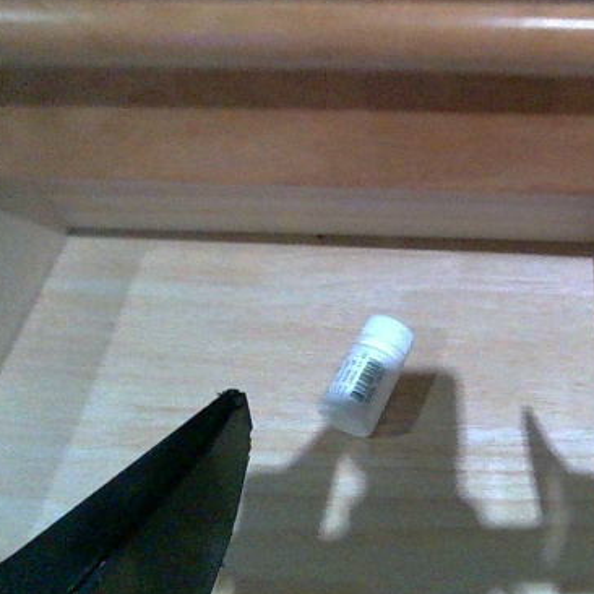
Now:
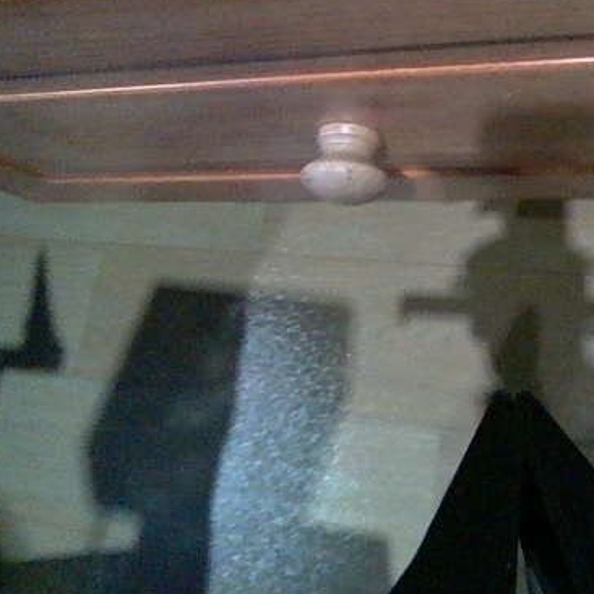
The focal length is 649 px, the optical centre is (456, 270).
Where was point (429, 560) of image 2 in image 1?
on the gripper
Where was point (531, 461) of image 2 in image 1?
on the gripper
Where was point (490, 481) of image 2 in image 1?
on the gripper
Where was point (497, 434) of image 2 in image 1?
on the gripper
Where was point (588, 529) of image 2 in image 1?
on the gripper
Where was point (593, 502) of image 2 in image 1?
on the gripper
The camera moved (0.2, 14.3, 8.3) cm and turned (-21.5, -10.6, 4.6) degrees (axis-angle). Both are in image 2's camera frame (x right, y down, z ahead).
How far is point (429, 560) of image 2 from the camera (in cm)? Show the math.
In image 1: it moves with the camera, so can't triangulate
Estimated depth ~ 6.4 cm
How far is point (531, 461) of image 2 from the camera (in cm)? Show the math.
In image 1: it moves with the camera, so can't triangulate
Estimated depth ~ 7.9 cm
